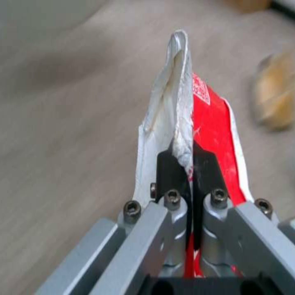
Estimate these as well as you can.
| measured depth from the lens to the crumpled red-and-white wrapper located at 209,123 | 16.6 cm |
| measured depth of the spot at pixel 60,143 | 25.2 cm |
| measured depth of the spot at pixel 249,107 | 38.4 cm |
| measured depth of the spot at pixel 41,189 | 21.5 cm |
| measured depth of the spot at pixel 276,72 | 39.2 cm |
